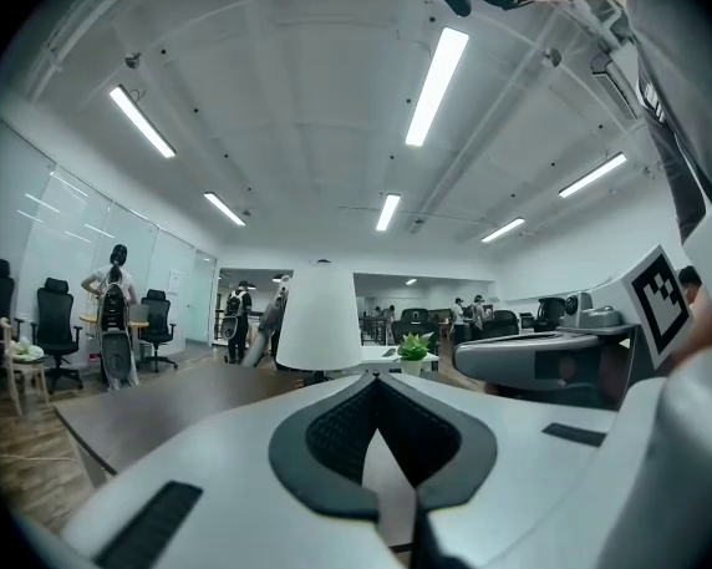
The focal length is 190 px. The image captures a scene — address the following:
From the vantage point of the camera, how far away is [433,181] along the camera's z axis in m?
3.20

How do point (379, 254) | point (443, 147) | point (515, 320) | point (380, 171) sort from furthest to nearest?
1. point (379, 254)
2. point (380, 171)
3. point (443, 147)
4. point (515, 320)

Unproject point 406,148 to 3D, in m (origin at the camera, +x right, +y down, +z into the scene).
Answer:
(0.775, -2.186, 2.566)

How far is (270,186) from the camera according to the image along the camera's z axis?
3.68 m

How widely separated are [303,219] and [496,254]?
5982mm

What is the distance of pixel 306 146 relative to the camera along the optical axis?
267.6 centimetres

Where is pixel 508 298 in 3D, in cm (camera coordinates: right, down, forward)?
(443.4, 39.9, 450.1)

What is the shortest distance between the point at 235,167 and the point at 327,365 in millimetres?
4338

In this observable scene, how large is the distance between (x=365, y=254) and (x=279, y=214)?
2.59m

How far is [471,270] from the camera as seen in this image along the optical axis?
16.612ft

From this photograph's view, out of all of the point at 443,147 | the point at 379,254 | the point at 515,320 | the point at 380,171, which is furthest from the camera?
the point at 379,254

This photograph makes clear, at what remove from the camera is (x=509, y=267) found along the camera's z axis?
14.802 feet

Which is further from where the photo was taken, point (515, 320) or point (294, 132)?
point (294, 132)

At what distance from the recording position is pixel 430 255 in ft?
16.57

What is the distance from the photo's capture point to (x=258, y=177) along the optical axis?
337.6 cm

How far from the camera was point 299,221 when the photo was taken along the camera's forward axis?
4.92 metres

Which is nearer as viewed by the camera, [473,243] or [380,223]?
[380,223]

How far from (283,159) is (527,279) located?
6.30 m

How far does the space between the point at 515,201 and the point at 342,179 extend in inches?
145.89

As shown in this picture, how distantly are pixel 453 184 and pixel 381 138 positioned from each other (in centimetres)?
165.4

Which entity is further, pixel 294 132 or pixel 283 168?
pixel 283 168

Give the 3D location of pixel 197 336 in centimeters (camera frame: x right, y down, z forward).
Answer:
(-388.0, 125.3, 379.5)

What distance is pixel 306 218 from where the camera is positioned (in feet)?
16.19
